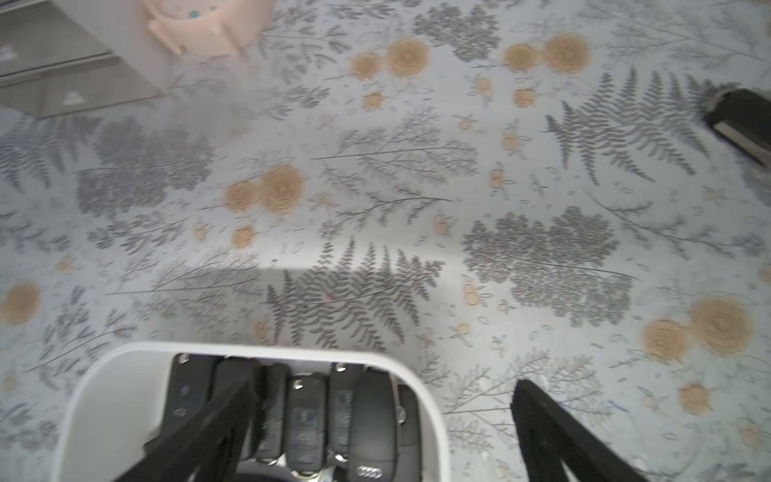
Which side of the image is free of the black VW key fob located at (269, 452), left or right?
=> right
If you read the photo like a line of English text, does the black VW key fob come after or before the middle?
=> before
